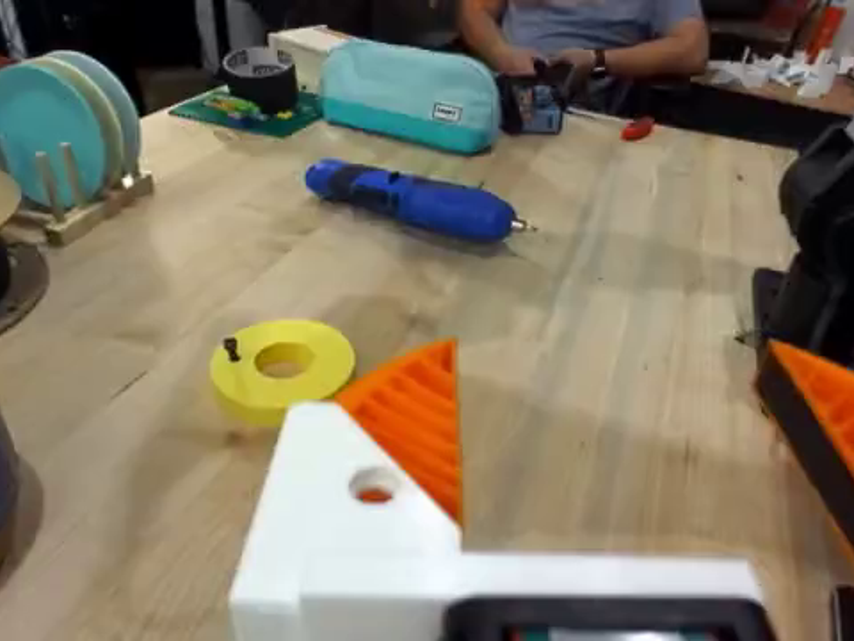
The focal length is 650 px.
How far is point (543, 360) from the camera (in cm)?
46.1
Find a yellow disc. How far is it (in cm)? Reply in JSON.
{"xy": [294, 365], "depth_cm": 42.9}
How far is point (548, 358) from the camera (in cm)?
46.3
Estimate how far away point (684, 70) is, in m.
1.477
